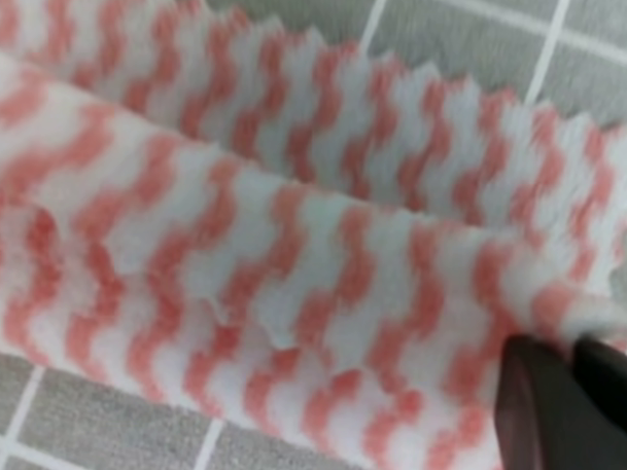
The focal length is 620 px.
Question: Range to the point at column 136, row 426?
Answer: I'd say 6.4 inches.

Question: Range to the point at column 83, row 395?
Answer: I'd say 6.4 inches.

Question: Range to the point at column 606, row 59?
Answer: I'd say 7.4 inches.

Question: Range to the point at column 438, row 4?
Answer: I'd say 7.4 inches.

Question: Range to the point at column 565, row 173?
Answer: I'd say 6.9 inches.

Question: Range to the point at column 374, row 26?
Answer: I'd say 7.3 inches.

